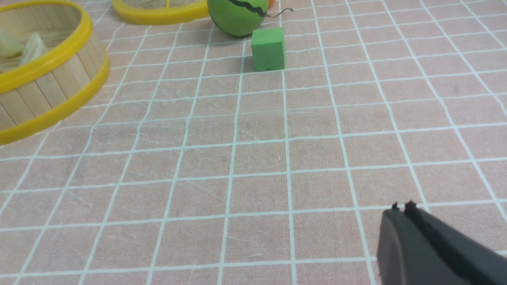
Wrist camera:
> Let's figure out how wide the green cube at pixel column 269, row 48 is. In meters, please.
About 0.035 m.
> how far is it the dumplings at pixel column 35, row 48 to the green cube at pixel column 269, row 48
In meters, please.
My estimate is 0.265 m.
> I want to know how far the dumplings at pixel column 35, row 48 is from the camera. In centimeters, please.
It's 40.9 cm away.
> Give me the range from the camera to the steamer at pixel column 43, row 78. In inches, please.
I'd say 14.1 in.
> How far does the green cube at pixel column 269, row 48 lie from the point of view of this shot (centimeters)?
39.0 cm from the camera.
